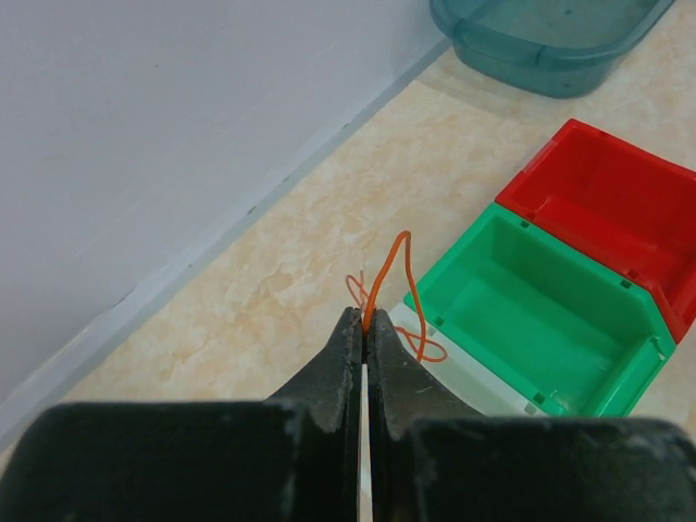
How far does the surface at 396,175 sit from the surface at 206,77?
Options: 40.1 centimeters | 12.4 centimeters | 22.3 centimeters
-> 22.3 centimeters
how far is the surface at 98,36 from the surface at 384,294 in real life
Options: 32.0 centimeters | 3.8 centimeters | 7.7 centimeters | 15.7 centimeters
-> 32.0 centimeters
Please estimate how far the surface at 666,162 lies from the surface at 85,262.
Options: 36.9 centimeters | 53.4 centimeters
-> 53.4 centimeters
